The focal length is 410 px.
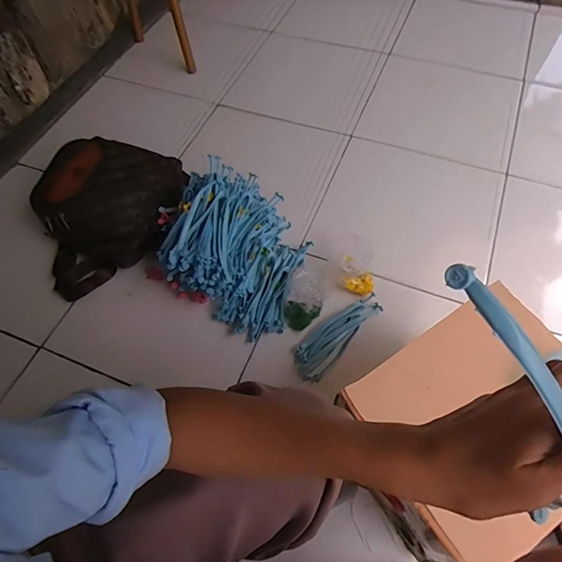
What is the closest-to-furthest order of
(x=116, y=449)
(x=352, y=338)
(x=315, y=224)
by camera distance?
(x=116, y=449)
(x=352, y=338)
(x=315, y=224)

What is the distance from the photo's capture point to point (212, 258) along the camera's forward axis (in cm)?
74.2

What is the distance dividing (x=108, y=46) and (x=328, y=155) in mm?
704

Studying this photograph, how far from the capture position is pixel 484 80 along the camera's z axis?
46.01 inches

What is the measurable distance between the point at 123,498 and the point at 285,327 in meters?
0.536

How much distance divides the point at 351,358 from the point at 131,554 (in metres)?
0.511

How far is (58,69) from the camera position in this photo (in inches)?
40.27

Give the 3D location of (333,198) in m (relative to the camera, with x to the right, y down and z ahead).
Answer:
(0.126, -0.197, 0.984)

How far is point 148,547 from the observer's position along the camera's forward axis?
352 mm

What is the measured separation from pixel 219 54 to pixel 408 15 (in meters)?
0.613

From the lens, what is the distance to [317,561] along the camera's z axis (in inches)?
24.22

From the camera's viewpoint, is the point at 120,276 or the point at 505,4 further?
the point at 505,4

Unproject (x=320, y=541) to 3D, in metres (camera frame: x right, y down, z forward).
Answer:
(0.061, 0.398, 0.630)

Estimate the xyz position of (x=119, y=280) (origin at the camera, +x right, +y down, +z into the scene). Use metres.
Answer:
(-0.331, -0.001, 0.844)

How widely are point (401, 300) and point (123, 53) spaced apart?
42.10 inches

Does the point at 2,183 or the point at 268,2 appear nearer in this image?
the point at 2,183

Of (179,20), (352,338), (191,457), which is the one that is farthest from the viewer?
(179,20)

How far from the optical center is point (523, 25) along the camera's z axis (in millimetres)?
1229

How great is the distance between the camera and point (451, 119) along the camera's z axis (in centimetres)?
116.3

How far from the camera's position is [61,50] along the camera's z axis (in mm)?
1012

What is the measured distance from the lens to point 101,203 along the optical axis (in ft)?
2.562

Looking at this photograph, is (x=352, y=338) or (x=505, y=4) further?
(x=505, y=4)

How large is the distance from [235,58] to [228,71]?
2.31 inches
